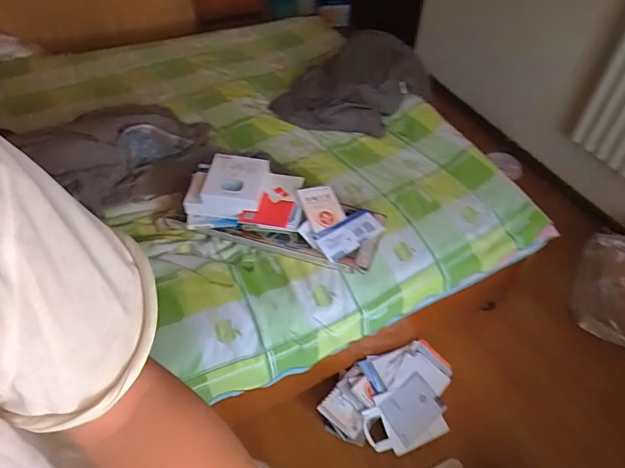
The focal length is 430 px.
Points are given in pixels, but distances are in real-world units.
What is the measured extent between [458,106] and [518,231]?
1.20m

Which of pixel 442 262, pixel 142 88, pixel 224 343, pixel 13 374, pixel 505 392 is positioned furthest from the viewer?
pixel 142 88

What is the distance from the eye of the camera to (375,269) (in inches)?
49.71

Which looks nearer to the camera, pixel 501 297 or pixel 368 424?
pixel 368 424

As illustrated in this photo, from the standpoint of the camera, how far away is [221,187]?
1.24 m

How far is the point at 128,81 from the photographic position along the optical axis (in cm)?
188.9

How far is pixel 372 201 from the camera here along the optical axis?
1.44 meters

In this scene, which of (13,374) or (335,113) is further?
(335,113)

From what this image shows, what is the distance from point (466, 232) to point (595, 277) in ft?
2.19

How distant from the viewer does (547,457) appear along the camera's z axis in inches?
53.00

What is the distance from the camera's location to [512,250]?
4.411ft

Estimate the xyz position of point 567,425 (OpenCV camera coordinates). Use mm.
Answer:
(872, 656, 1393)

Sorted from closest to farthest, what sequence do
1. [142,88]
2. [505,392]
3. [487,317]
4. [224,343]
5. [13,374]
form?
[13,374]
[224,343]
[505,392]
[487,317]
[142,88]

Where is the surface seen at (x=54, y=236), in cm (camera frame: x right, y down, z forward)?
(-14.1, 0.1, 24.9)

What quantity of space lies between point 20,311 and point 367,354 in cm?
135.1

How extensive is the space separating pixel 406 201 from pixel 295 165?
41.5cm

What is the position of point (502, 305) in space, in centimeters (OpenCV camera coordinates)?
(76.1, 28.6, 165.3)

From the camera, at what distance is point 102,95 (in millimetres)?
1949

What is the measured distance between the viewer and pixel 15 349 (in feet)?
0.79

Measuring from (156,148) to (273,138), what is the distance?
39.7 centimetres

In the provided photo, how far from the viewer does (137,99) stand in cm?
188.6

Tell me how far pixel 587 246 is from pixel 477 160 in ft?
1.99

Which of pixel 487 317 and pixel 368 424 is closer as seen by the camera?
pixel 368 424
